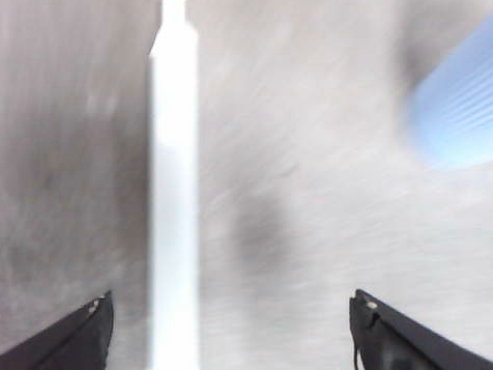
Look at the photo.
Input: Please estimate the fingertips' distance from the handle at (174, 224). [centimetres] Roughly is fine.
Output: 9 centimeters
